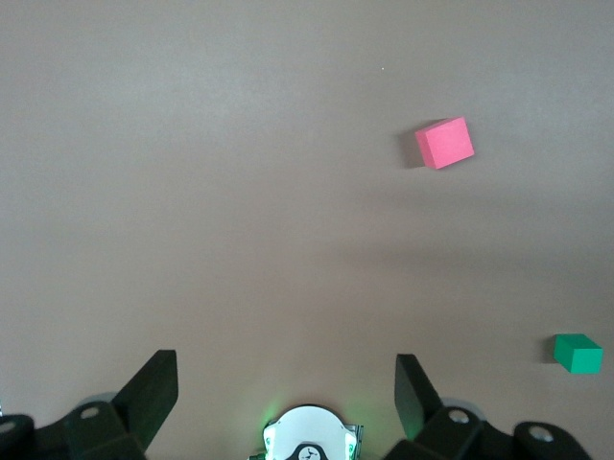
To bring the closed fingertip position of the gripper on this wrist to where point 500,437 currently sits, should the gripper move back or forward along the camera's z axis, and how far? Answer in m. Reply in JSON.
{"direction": "back", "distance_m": 0.061}

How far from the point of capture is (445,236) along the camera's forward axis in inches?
25.43

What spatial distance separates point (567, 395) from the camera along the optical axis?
28.28 inches

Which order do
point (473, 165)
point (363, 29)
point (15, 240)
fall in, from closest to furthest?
point (363, 29) < point (473, 165) < point (15, 240)

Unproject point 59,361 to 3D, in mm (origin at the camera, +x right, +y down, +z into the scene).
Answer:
(-504, 257, 740)

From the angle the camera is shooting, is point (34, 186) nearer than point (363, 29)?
No

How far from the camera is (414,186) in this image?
626mm

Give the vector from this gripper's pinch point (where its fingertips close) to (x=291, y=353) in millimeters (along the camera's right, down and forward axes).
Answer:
(-26, 167, 551)

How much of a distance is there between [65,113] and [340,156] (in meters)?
0.46

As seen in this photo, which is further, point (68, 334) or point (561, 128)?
point (68, 334)

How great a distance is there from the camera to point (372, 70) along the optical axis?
0.58 m

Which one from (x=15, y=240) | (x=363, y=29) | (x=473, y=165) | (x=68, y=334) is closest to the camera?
(x=363, y=29)

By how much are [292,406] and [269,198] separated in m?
0.42

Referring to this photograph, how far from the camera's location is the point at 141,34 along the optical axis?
1.901ft

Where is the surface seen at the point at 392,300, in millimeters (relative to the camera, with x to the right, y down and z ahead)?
(152, 121, 680)

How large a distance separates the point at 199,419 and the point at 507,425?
626 mm

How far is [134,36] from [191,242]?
344mm

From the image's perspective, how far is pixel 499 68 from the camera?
1.882 feet

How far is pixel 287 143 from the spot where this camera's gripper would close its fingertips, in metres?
0.50

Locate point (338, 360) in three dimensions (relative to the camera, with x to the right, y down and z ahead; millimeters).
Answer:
(54, 245, 716)

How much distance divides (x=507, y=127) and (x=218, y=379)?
2.284 feet

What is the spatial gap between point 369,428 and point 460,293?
0.34m

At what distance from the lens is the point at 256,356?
721mm

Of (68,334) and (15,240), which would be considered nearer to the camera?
(15,240)

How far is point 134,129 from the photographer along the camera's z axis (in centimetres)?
61.8

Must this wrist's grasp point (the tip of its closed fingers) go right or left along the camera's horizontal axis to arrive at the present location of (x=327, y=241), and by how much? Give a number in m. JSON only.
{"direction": "right", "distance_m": 0.041}

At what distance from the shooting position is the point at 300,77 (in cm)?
58.8
